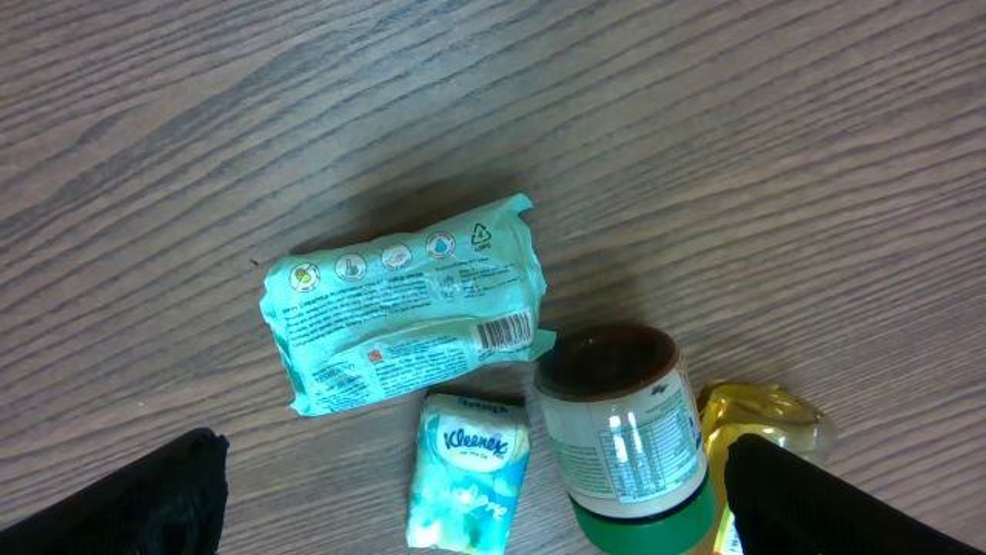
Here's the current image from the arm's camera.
In a mirrored copy of this image, which would be further left, the teal packet near <402, 309> or the green-lidded jar?
Answer:
the green-lidded jar
If the image were flipped left-to-right, on which side of the green-lidded jar would the teal packet near <402, 309> be, right or left?
Answer:
right
Cutting a strip off one side of this photo to lose the green lid but keep the teal wipes pack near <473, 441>, which side should I cut, right or left?
Answer:
right
If the green lid were moved halfway toward the teal wipes pack, would it then be right of the teal wipes pack in the camera's view?
Answer:
yes
